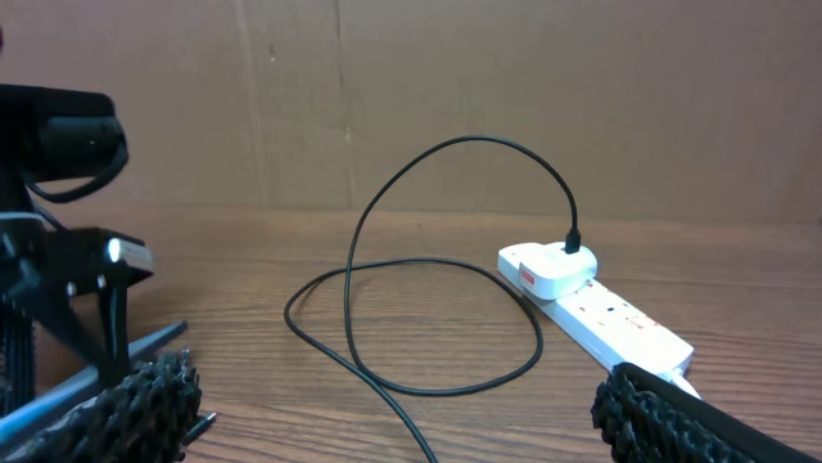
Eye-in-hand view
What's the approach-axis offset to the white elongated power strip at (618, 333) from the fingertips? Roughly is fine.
0.20 meters
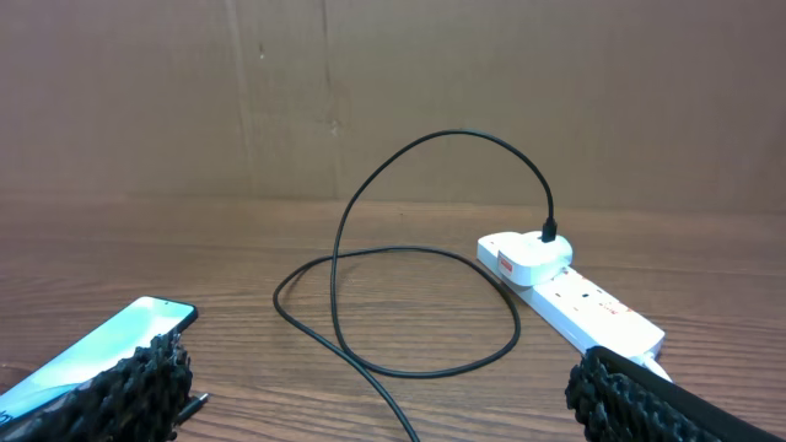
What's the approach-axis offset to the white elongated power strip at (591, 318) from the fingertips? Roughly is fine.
0.20 meters
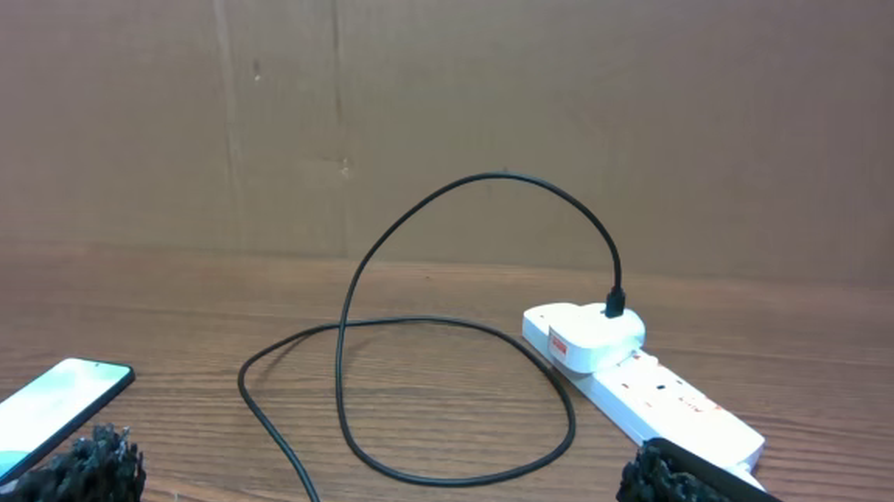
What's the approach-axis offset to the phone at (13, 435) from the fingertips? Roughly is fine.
0.20 meters
